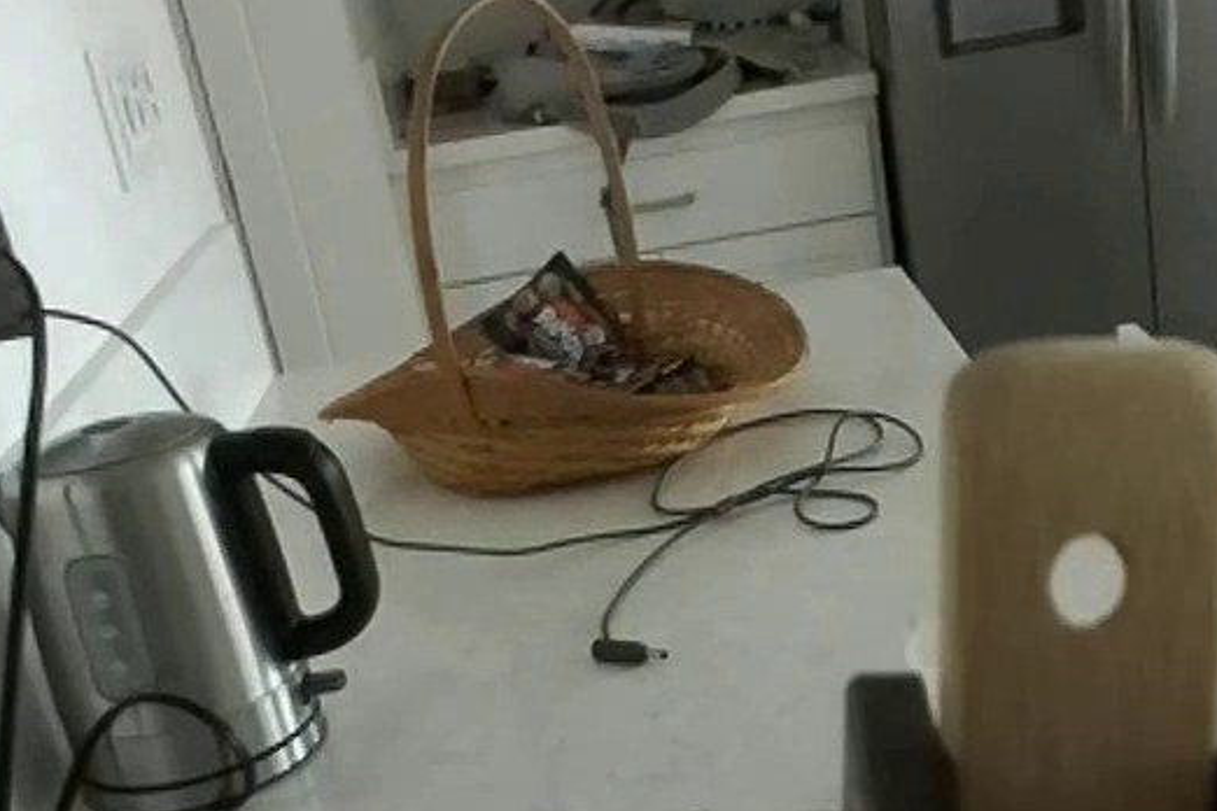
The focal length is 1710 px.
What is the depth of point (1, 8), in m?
1.15
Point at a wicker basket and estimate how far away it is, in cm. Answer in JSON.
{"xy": [504, 427], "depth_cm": 121.3}
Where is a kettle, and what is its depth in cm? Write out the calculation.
Pixel: (185, 644)
Edges: (177, 414), (230, 804)
Size in the image = √((230 - 177)² + (804 - 414)²) = 394 px
Real size ≈ 20.5 cm
Depth = focal length × real size / size in the image = 1710 × 20.5 / 394 = 89.0 cm
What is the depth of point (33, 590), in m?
0.87
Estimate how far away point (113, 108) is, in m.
1.35
